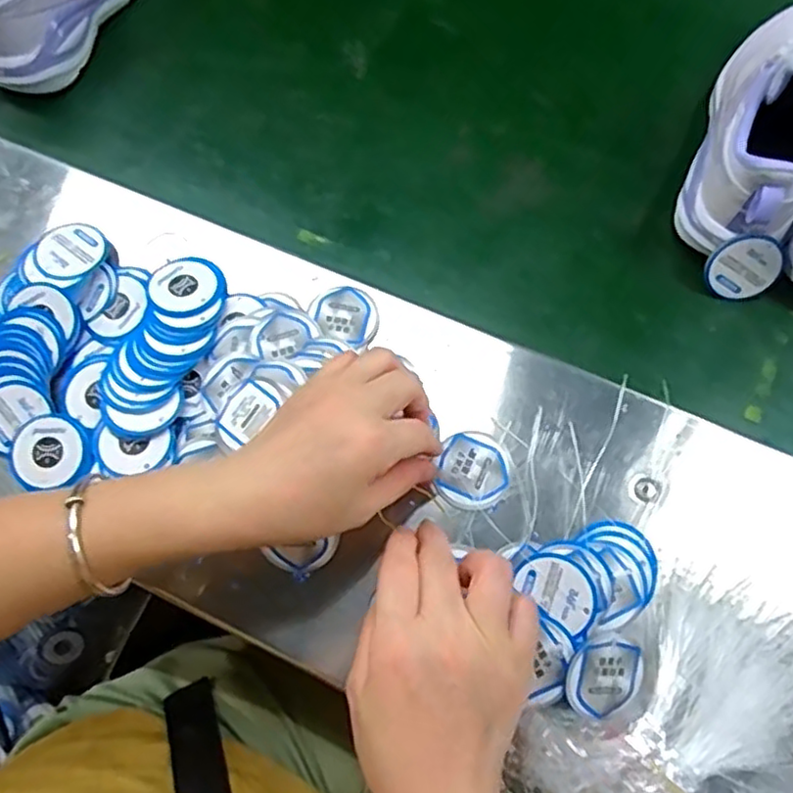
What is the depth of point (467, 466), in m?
0.41
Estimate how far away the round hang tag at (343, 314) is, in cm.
44.6
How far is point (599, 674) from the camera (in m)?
0.36
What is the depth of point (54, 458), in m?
0.42
